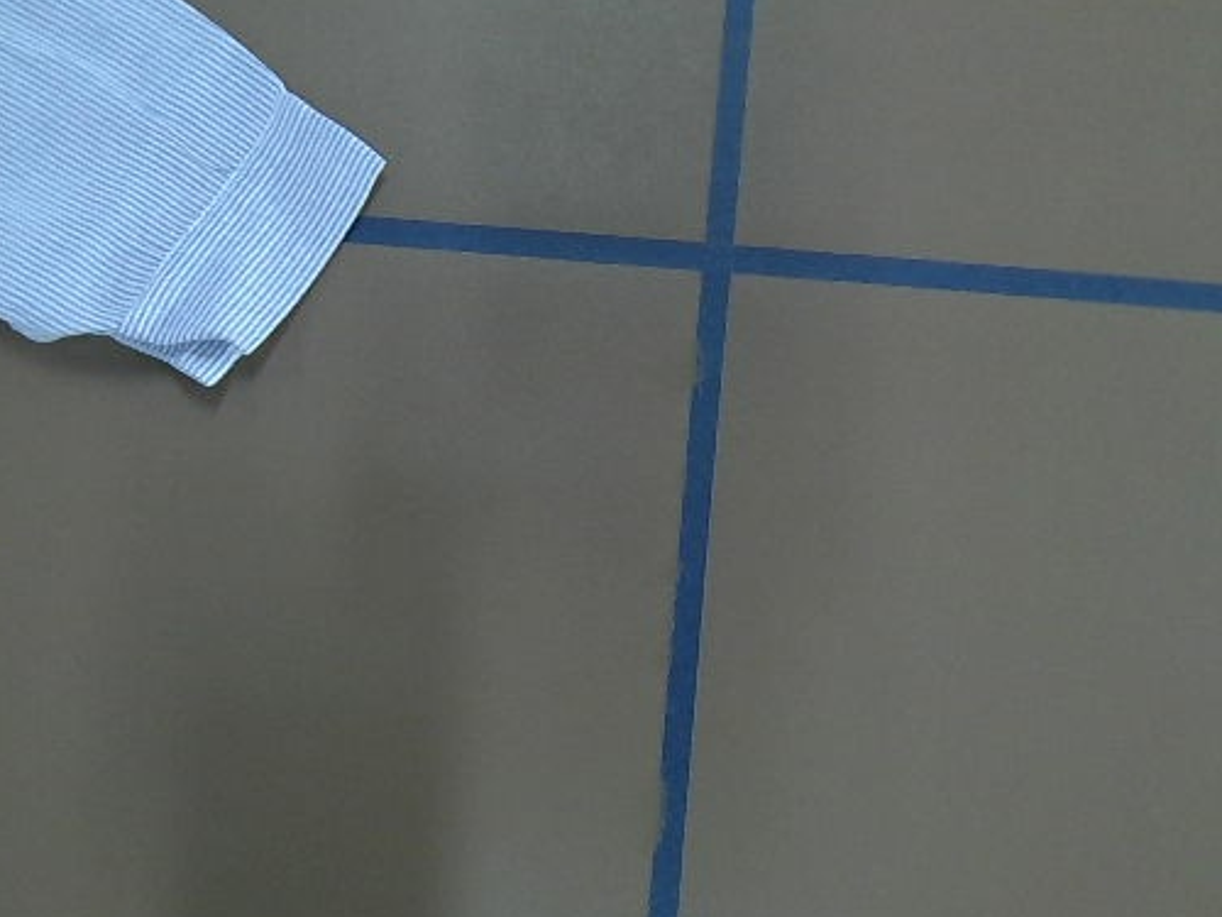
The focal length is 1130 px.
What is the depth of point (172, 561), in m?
0.39
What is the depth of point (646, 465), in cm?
38.9
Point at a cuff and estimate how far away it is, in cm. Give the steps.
Pixel: (216, 233)
Opposite edges: (172, 364), (342, 128)
Size in pixels = √((342 − 172)² + (364 − 128)²) = 291 px
Physical size ≈ 10.3 cm
Depth = focal length × physical size / size in pixels = 1130 × 10.3 / 291 = 40.0 cm
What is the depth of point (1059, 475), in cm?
38.6
